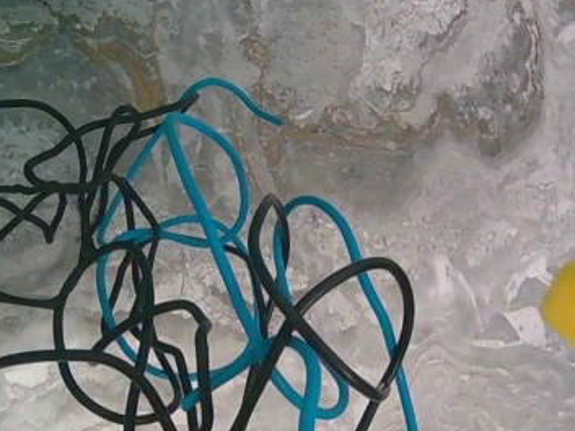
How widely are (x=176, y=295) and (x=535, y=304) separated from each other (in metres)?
0.201

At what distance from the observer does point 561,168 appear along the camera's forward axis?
356 millimetres

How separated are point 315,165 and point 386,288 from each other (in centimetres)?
5.6

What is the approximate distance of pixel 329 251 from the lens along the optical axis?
232mm

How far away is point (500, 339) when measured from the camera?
0.291 metres

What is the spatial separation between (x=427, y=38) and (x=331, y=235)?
4.56 inches

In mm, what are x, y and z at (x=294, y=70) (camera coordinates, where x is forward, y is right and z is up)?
(238, 2, 52)

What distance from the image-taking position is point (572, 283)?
0.153m

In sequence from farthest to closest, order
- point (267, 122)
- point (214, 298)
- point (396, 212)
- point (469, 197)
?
point (469, 197), point (396, 212), point (267, 122), point (214, 298)

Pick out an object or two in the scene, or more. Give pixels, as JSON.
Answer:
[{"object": "black cable", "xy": [134, 381]}]

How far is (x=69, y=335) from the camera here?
0.166 meters

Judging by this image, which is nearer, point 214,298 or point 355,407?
point 214,298

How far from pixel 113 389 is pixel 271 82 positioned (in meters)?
0.119

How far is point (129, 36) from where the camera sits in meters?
0.196

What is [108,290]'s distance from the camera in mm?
175

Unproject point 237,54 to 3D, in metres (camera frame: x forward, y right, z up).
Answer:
(0.222, -0.017, 0.054)

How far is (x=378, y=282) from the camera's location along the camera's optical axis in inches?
9.65

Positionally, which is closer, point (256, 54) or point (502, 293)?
point (256, 54)
